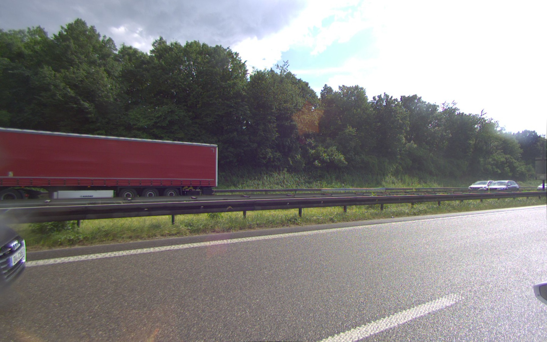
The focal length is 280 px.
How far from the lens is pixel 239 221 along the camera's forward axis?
7.46 meters

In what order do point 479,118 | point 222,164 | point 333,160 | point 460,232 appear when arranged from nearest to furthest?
point 460,232 < point 222,164 < point 333,160 < point 479,118

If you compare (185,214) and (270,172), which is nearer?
(185,214)

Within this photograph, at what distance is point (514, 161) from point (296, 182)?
70.7 meters

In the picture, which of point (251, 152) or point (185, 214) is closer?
point (185, 214)

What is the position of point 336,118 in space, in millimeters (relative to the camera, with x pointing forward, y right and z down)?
(52030, 11303, -9810)

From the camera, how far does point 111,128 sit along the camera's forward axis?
30.7 metres

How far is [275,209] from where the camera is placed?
961 centimetres

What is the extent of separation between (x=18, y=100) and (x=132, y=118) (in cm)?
1129

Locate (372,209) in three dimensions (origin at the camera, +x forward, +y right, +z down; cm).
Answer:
(1021, 352, 129)

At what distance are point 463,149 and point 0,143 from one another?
8379cm

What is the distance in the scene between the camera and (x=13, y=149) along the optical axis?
49.0ft

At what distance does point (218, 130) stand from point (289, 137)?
544 inches

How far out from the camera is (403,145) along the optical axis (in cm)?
5471

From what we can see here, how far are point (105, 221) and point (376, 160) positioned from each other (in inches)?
1979

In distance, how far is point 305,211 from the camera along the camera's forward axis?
9532mm

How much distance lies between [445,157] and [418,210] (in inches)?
2408

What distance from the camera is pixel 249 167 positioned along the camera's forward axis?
37.7m

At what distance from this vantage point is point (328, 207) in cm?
1024

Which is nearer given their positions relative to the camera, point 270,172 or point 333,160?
point 270,172

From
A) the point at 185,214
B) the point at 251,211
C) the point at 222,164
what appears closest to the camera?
the point at 185,214

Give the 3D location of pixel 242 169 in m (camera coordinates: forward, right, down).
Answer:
(36.78, -4.37, -0.47)

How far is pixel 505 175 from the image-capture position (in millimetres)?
75487
